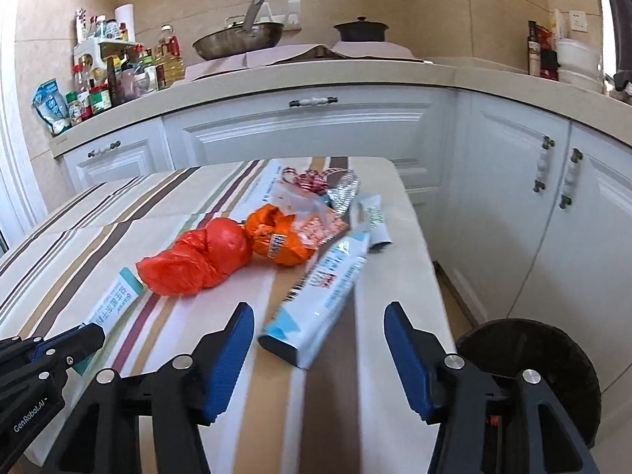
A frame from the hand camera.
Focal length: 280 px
Operator: Judging by the image, how wide do you think the long blue-white wrapper at x=319, y=304 is in m?
Robot: 0.030 m.
Operator: What's the z-distance of the long blue-white wrapper at x=319, y=304 from the camera in m?
Robot: 0.154 m.
